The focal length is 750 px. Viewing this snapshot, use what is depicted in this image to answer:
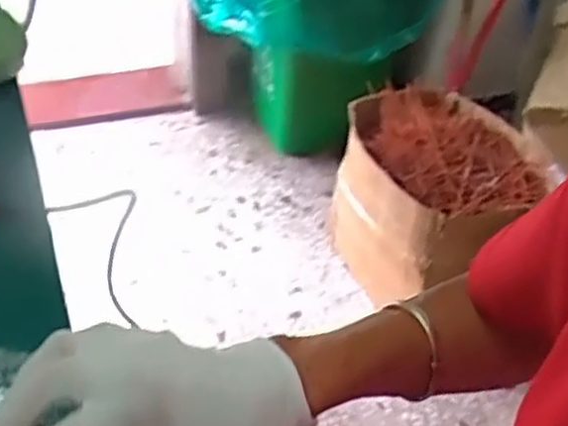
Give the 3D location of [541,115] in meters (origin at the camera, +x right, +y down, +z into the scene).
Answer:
(0.420, -0.159, 1.233)

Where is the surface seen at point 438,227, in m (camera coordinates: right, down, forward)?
(0.270, 0.025, 1.315)

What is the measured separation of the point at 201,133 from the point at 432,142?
0.79 m

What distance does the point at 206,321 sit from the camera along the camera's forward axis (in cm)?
155.2

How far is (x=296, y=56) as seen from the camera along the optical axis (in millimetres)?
1718

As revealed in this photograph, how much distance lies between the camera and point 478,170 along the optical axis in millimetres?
1431

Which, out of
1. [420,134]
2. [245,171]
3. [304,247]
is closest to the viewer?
[420,134]

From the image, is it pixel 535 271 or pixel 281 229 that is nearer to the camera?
pixel 535 271

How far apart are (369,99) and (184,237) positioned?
51.7 centimetres

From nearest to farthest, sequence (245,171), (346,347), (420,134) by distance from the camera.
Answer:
(346,347) → (420,134) → (245,171)

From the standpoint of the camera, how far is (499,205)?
1.34 metres

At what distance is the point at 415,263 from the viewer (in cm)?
136.7

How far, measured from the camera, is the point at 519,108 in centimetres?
194.0

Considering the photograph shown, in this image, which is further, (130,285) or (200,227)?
(200,227)

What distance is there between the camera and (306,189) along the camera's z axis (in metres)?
1.88

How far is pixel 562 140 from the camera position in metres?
1.20

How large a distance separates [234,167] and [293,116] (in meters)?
0.23

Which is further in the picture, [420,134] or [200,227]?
[200,227]

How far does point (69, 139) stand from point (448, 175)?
0.98m

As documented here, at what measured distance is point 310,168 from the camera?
194.3 centimetres

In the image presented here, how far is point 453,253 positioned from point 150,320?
619 mm

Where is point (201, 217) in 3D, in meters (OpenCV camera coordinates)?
(-0.196, 0.011, 1.770)

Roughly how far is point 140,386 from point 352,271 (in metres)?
1.30
